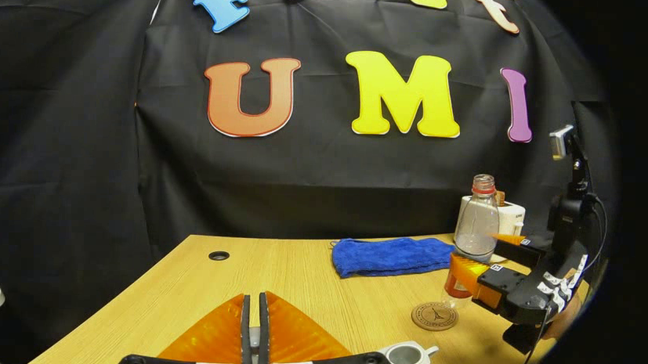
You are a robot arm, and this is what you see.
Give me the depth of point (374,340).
293 mm
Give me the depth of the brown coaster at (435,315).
339 mm
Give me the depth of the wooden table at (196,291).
373 mm
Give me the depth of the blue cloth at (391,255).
551 mm
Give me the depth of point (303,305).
379 mm
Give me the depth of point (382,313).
364 mm
